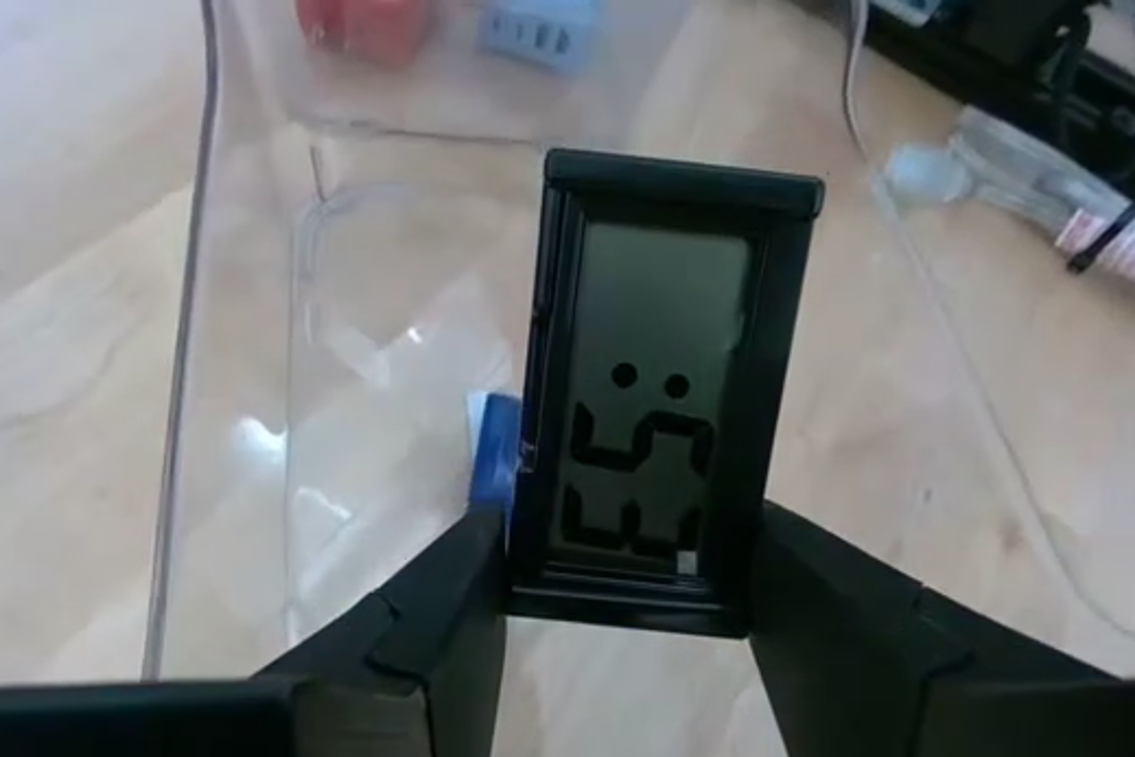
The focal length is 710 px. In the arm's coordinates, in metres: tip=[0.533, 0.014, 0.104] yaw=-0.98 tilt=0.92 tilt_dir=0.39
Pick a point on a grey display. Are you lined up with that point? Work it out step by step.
Grey display: pixel (654, 383)
Spot straight below the gripper: (618, 524)
Gap right in the picture ≈ -0.002 m
Gap up in the picture ≈ 0.012 m
Picture right, in the arm's axes = (cos(yaw), sin(yaw)) = (cos(-0.98), sin(-0.98)) = (0.557, -0.830)
Picture up, in the arm's axes = (-sin(yaw), cos(yaw)) = (0.830, 0.557)
Move = gap right × picture right + gap up × picture up = -0.002 × (0.557, -0.830) + 0.012 × (0.830, 0.557) = (0.009, 0.008) m
Goal = tip + move = (0.533, 0.014) + (0.009, 0.008) = (0.542, 0.022) m
Distance to move = √(0.009² + 0.008²) = 0.012 m
Lined up (within 0.02 m)? 0.012 < 0.02, so yes
